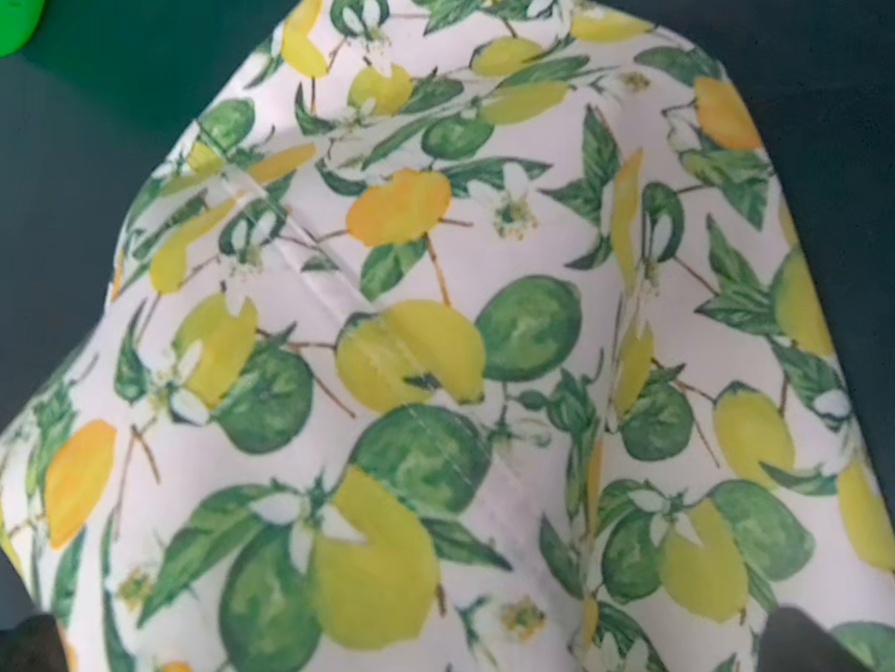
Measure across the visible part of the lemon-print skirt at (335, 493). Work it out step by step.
Actual span ≈ 17.0 cm
Edges: (31, 592), (830, 335)
Apparent span = sqrt((830 - 31)^2 + (592 - 335)^2) = 839 px
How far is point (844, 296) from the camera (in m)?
0.163
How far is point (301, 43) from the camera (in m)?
0.221
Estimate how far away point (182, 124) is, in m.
0.307
